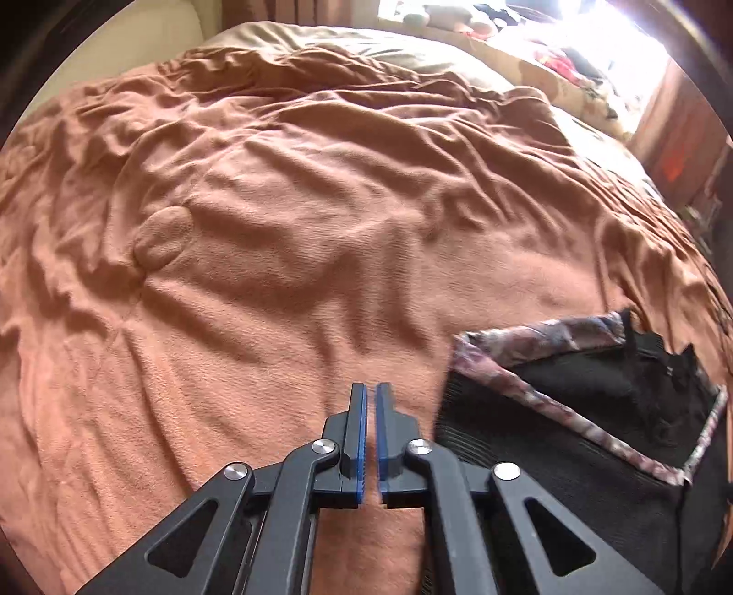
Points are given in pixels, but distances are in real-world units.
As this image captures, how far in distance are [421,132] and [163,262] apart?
0.219 m

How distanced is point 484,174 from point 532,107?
0.262m

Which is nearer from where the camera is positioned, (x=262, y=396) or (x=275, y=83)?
(x=262, y=396)

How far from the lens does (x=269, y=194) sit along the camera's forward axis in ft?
0.551

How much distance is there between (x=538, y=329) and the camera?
0.494ft

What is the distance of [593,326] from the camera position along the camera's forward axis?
156 mm

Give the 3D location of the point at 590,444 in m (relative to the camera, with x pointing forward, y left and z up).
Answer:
(0.113, -0.128, -0.073)

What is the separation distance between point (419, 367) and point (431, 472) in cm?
7.8

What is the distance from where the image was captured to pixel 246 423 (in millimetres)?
117

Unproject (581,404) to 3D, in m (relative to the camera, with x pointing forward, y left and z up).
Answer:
(0.131, -0.130, -0.053)

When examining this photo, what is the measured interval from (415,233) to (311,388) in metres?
0.110

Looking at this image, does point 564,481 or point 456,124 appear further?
point 456,124

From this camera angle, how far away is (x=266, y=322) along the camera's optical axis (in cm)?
14.6

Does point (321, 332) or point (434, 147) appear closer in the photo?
point (321, 332)

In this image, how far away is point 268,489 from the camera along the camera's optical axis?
2.54 inches

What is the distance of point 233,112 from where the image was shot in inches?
9.22

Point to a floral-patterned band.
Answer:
(540,398)

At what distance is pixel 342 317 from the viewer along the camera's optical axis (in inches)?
5.89
